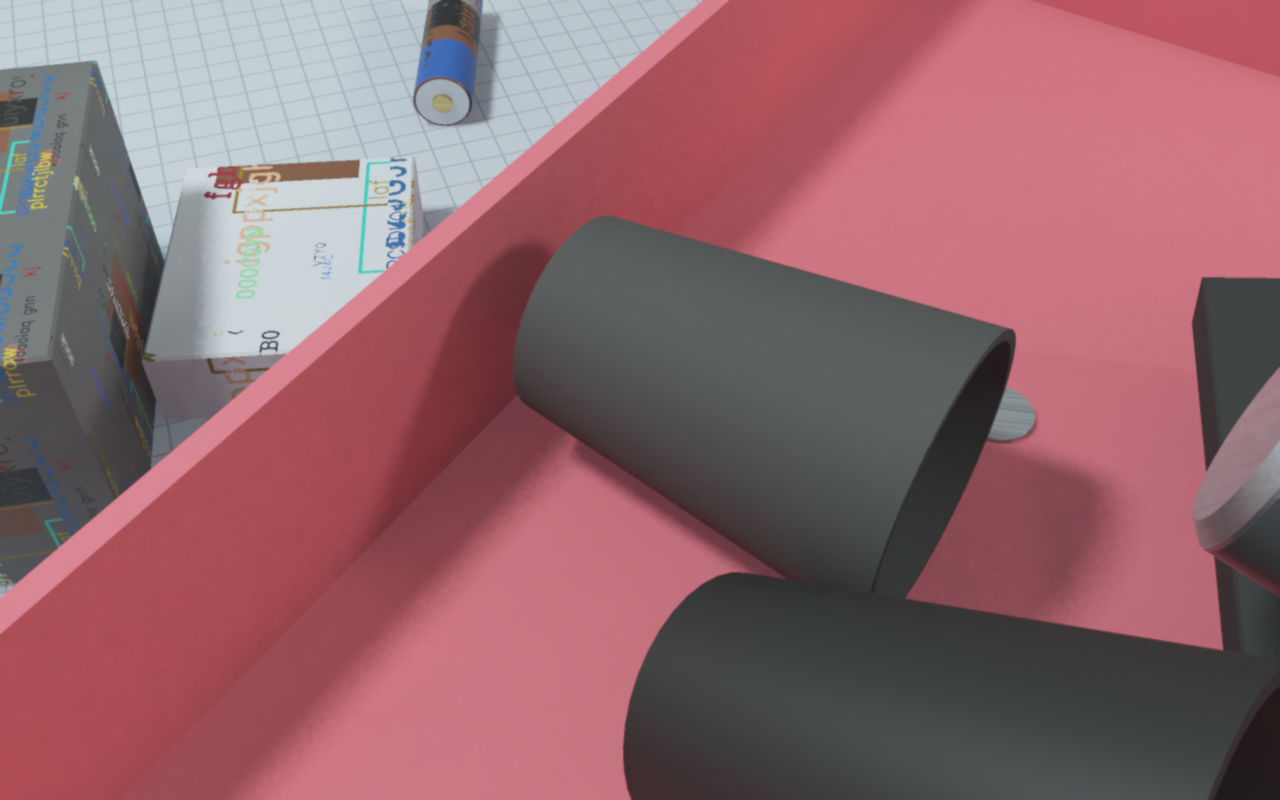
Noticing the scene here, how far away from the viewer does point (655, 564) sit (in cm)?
34.8

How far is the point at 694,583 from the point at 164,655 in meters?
0.129

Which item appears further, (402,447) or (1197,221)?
(1197,221)

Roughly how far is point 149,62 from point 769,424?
13.13 inches

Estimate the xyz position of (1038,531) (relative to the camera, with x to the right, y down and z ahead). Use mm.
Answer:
(106, 35, 356)

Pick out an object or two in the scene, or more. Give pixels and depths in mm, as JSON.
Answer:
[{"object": "battery", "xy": [448, 61], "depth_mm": 475}]

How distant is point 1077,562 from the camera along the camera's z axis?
349 mm

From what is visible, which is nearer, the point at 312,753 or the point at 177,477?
the point at 177,477

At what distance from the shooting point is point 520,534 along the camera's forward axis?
35.5cm

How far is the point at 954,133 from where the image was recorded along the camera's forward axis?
477mm

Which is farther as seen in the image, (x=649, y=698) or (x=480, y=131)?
(x=480, y=131)

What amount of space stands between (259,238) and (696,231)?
0.139 metres

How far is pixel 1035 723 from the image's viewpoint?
215 millimetres

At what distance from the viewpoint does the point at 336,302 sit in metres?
0.383

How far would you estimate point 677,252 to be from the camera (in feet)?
1.071

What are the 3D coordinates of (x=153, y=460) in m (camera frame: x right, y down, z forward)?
(-0.137, 0.017, 0.375)

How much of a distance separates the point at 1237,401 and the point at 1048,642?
14.3 centimetres

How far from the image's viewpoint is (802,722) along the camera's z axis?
239 mm
